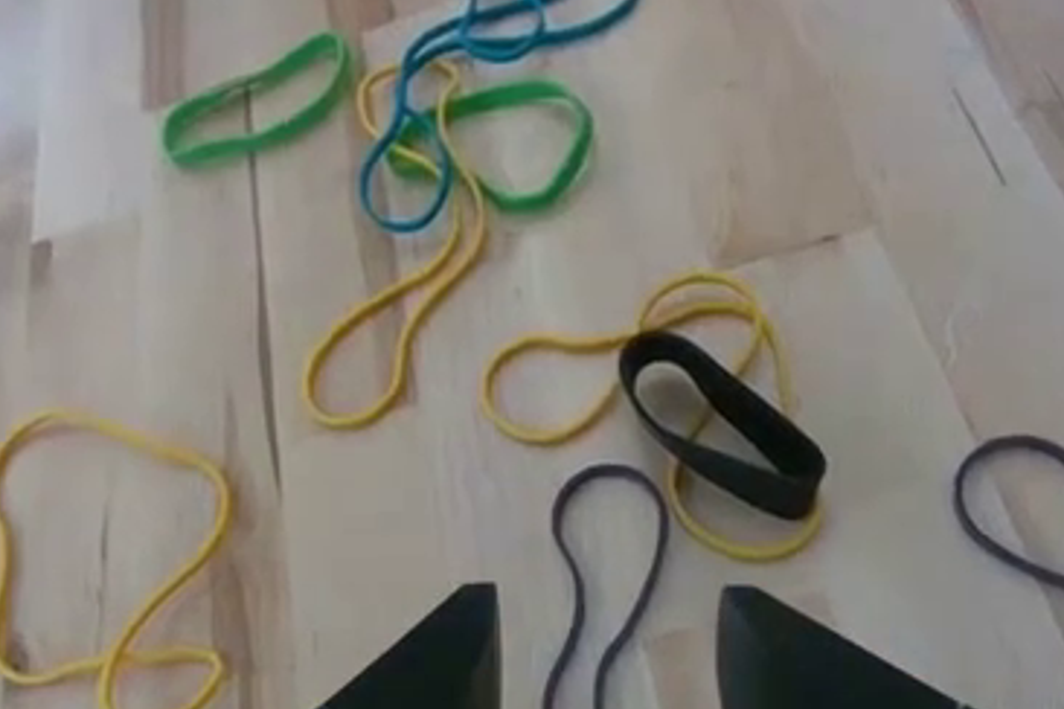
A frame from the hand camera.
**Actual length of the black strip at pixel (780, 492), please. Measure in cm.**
My estimate is 5.9 cm.

